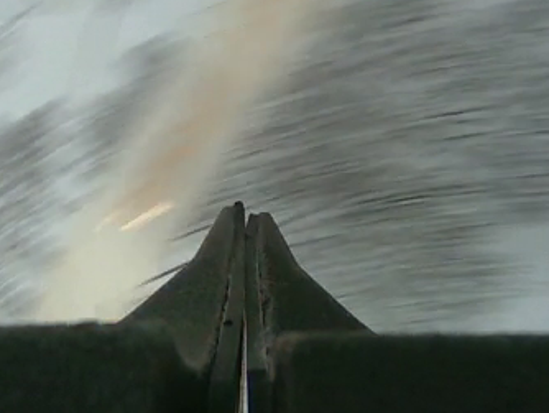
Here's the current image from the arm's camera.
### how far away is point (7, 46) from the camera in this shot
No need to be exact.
178mm.

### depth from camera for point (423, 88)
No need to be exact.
144mm.

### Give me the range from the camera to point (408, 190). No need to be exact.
150mm.

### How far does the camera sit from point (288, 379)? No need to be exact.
38mm.

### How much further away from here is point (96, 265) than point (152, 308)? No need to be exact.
94mm.

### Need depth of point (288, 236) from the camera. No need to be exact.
163mm.

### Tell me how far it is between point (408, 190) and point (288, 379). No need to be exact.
117mm.

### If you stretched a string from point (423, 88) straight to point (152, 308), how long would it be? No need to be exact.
83mm.

